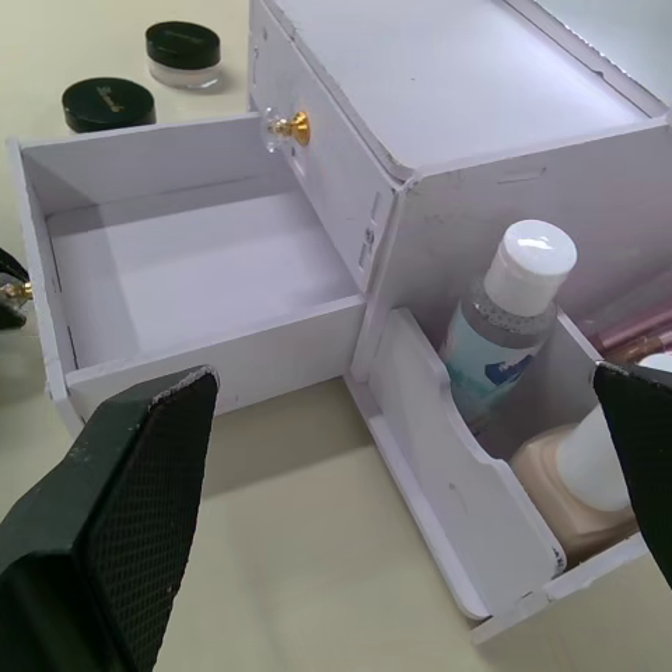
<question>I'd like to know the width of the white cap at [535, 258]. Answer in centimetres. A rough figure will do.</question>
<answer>2 cm</answer>
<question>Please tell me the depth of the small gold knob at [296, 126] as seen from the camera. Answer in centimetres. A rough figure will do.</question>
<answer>22 cm</answer>
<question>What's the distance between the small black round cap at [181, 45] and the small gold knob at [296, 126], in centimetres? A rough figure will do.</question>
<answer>23 cm</answer>
